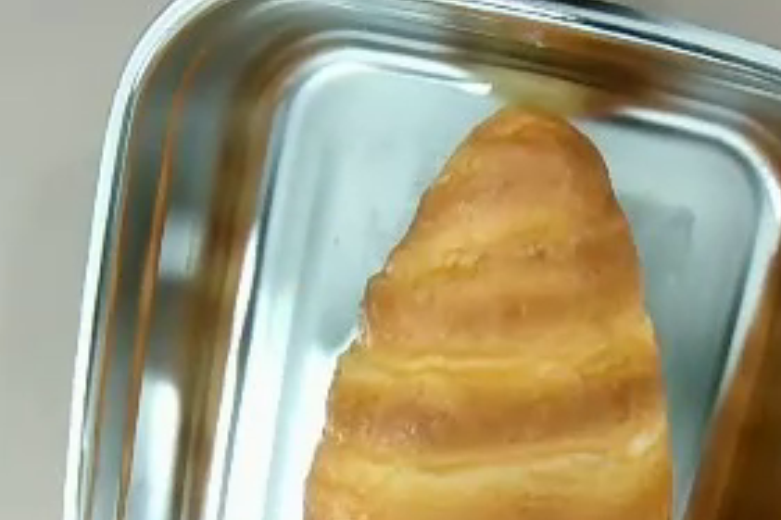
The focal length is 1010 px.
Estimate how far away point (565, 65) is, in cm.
17.6
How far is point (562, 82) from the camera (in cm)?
18.6
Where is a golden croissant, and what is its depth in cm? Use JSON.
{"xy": [493, 482], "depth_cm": 16.3}
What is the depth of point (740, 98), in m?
0.16
